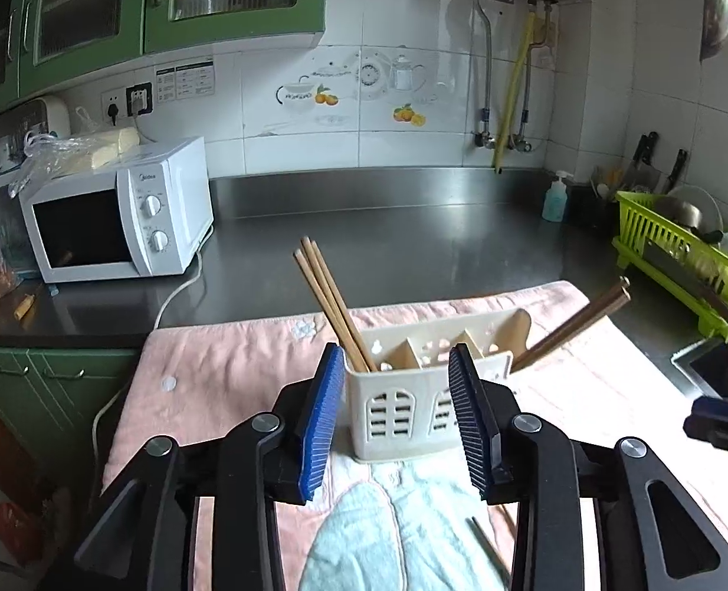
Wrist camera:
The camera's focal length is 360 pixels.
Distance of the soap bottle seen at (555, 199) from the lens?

around 97.1 cm

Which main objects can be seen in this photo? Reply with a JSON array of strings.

["microwave", "utensil holder", "chopsticks", "pink towel", "dish rack", "pump bottle", "green cabinets", "yellow hose", "gripper"]

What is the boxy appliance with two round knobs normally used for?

Heating food

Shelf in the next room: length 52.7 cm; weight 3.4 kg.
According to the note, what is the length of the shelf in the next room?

52.7 cm

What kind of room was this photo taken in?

It was taken in a kitchen with tiled walls and a metal counter.

